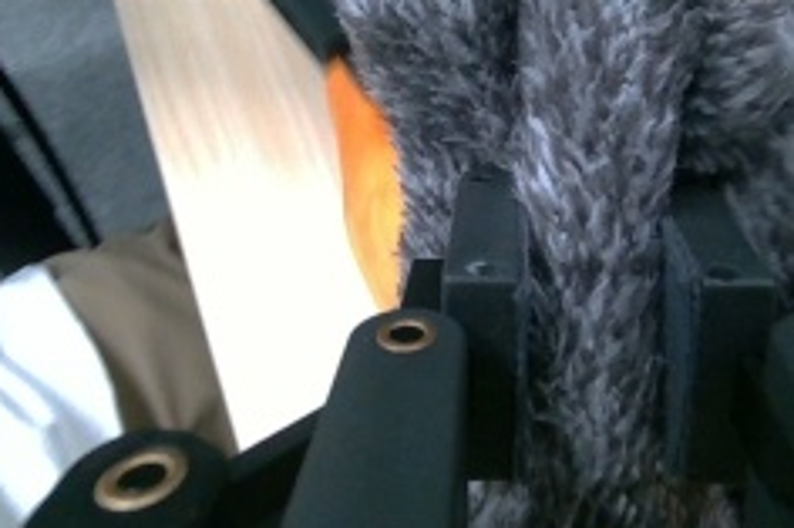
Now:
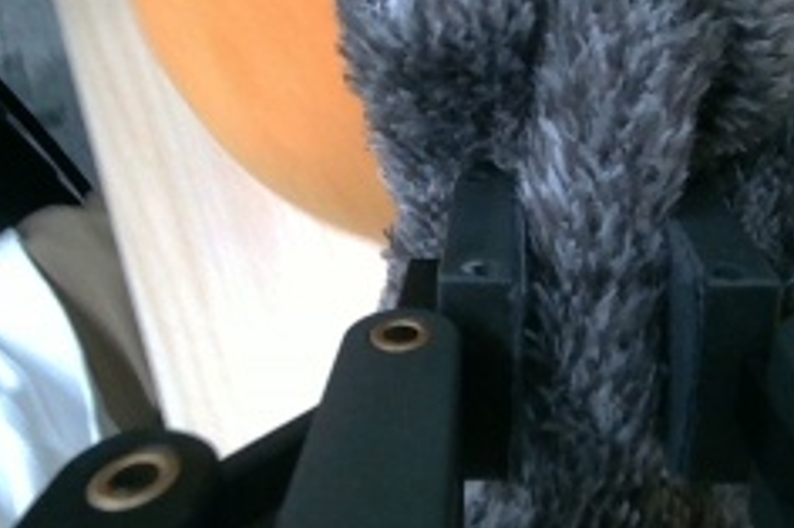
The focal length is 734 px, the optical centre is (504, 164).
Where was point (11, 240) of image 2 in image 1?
[39, 276]
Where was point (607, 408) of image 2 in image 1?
moved
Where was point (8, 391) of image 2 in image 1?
[40, 424]
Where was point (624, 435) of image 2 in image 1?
moved
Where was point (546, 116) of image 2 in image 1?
moved
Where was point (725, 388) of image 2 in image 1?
on the gripper
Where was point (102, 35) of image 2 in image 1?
[175, 105]
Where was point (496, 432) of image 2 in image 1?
on the gripper
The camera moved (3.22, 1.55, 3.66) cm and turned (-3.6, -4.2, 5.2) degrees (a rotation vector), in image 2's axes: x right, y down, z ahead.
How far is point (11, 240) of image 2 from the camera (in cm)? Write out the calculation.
Same point in image 1: (39, 276)
Lens distortion: small
Without the rotation = (39, 276) rotated by (3.6, 4.2, -5.2) degrees = (124, 263)
Shift in x = 124 − 11 = 113 px
Pixels from centre = 124 − 504 = -380 px
Depth = (focal length × move right − pixels from centre × move ahead) ÷ shift = (734 × 3.22 − (-380) × 3.66) ÷ 113 = (2363.48 − (-1390.8)) ÷ 113 = 3754.28 ÷ 113 = 33.2 cm
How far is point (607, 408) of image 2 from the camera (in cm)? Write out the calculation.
Same point in image 1: it moved, so can't triangulate
Estimated depth ≈ 7.8 cm
